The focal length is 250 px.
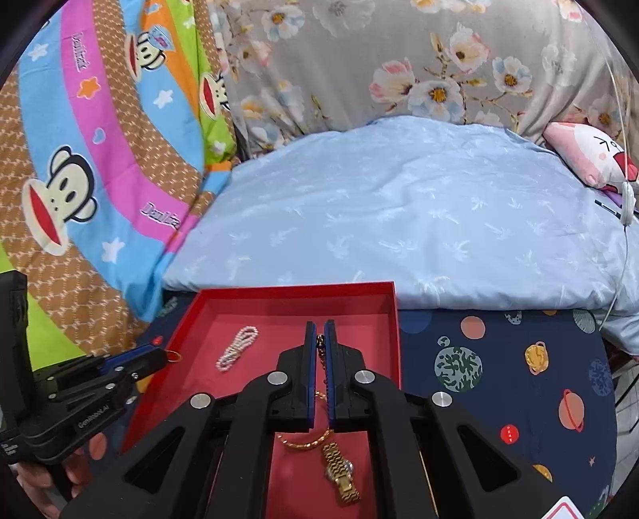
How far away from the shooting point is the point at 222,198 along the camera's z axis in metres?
0.59

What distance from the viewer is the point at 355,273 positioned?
0.29 m

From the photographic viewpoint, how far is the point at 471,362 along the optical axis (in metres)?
0.20

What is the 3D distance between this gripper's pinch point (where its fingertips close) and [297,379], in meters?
0.05

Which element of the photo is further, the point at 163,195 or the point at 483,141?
the point at 483,141

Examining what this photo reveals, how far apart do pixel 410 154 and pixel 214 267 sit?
0.57 metres

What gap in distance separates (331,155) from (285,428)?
29.47 inches

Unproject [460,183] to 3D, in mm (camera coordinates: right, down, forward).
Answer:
(287, -177, 432)

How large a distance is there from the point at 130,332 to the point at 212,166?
0.59m

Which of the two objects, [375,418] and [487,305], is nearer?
[375,418]

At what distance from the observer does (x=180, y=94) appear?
506mm

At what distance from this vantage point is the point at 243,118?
82.4 cm

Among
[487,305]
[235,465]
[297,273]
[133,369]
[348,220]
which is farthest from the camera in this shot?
[348,220]

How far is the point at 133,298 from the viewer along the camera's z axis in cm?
32.9

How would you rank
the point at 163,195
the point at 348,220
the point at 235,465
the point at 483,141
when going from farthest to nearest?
the point at 483,141 → the point at 163,195 → the point at 348,220 → the point at 235,465

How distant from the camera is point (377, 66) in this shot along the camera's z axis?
63.7 cm

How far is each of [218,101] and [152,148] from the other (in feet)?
1.16

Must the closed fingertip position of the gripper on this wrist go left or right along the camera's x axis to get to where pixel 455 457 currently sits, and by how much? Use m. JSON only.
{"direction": "right", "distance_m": 0.032}

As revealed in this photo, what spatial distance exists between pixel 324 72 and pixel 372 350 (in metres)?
0.93

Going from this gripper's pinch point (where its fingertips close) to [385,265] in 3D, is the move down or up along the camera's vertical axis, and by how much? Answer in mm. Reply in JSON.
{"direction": "up", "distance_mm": 40}

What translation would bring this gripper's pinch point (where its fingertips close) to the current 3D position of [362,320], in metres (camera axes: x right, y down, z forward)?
(0.045, 0.021, 0.140)

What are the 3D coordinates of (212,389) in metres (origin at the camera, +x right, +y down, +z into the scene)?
(-0.120, 0.134, 0.232)

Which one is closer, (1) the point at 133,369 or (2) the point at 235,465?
(2) the point at 235,465

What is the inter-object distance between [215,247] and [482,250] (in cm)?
41.0

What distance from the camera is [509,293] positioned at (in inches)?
8.41

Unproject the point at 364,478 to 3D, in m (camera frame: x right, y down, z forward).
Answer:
(0.034, 0.167, 0.142)

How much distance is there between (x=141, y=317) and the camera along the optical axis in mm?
340
